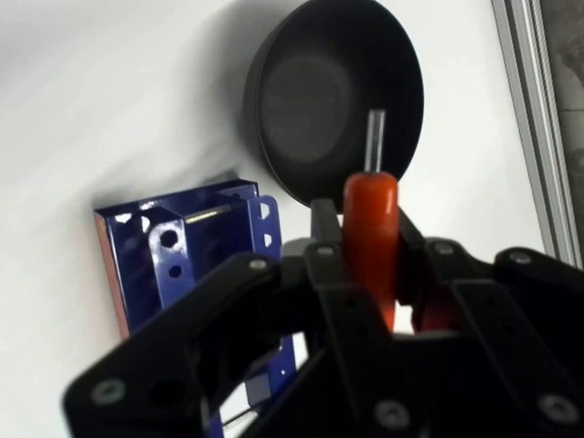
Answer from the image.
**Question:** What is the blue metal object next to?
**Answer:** The blue metal object is next to the black bowl on the white surface.

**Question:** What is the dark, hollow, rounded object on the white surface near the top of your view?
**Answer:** It is a black bowl.

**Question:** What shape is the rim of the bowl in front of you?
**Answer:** The rim of the bowl is round.

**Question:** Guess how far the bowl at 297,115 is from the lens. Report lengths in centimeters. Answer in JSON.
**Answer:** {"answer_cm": 35.4}

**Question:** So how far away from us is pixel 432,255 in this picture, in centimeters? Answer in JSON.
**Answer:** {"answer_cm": 12.8}

